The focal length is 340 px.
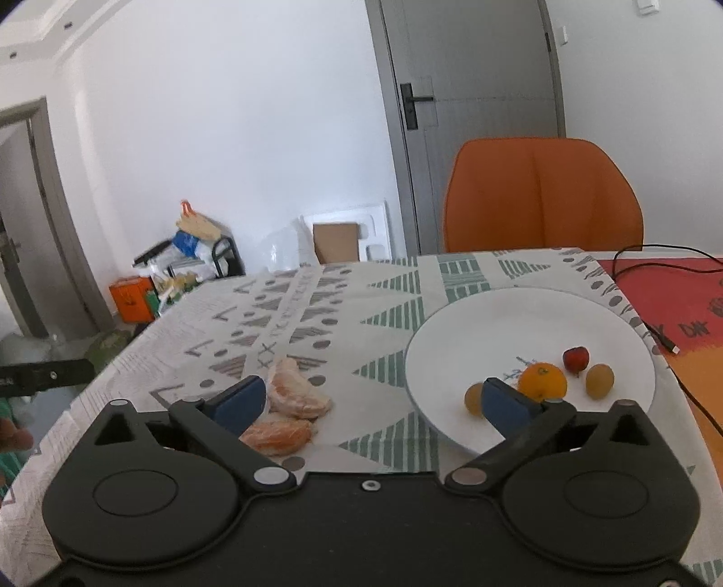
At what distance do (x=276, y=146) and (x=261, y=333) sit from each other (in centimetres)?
149.9

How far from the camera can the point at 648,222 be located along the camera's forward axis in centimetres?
80.7

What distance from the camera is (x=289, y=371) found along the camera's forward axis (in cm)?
31.2

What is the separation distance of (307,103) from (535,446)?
1.76m

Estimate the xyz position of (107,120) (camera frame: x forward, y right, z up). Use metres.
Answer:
(1.529, -1.818, 1.232)

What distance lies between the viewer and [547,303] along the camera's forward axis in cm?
30.0

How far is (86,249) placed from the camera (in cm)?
187.0

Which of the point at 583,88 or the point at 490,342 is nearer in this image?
the point at 490,342

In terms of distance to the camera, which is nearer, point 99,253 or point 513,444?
point 513,444

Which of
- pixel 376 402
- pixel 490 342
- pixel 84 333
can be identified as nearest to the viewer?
pixel 376 402

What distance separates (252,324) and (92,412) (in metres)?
0.26

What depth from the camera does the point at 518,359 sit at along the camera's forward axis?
28.1 cm

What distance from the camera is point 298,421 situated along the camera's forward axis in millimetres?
262

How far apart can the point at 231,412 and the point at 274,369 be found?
0.23 m

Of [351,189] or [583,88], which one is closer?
[583,88]

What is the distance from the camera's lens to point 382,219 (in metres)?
1.69

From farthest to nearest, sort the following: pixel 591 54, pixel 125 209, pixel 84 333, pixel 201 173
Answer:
pixel 84 333 > pixel 125 209 > pixel 201 173 > pixel 591 54

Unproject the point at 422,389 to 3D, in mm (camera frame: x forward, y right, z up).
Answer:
(239, 37, -66)

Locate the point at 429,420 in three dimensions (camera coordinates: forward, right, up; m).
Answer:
(0.204, 0.037, -0.078)

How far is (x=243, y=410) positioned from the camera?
0.11m

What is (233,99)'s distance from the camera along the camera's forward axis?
4.812 ft

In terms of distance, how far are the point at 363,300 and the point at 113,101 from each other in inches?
94.97

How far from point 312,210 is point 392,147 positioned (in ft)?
1.78
